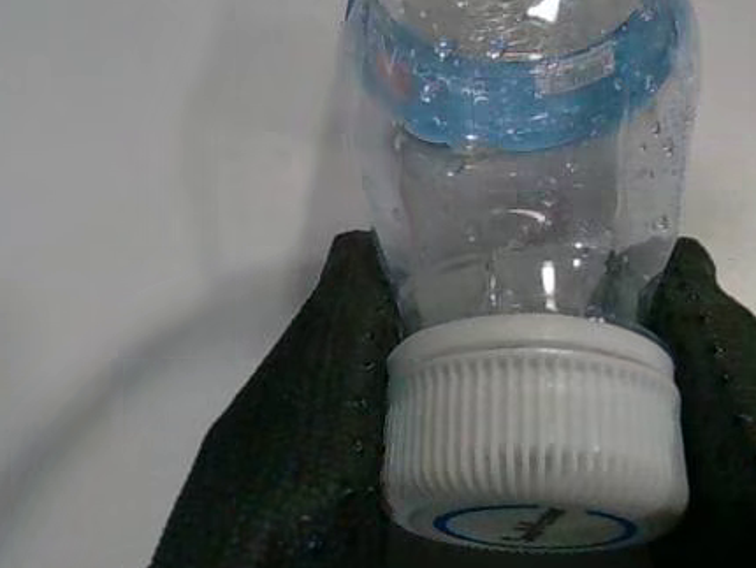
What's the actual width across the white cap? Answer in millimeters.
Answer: 29
